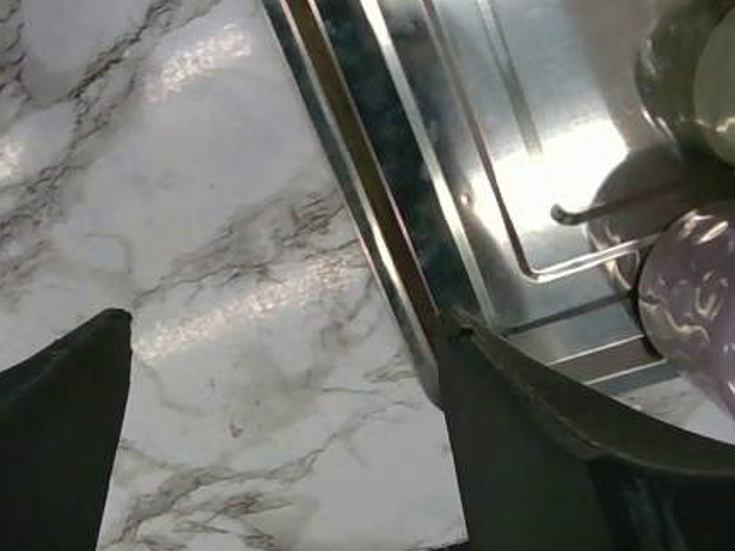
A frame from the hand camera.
* **the surface at (512, 241)/the surface at (723, 121) closer to camera:** the surface at (723, 121)
* **direct distance the metal tray near (321, 81)–the surface at (156, 195):** 9.9 centimetres
* **camera-to-metal tray near (321, 81) distance:** 29.3 centimetres
* **the surface at (19, 72) depth:** 29.9 centimetres
* **distance the surface at (512, 241) to the surface at (31, 58):** 24.2 centimetres
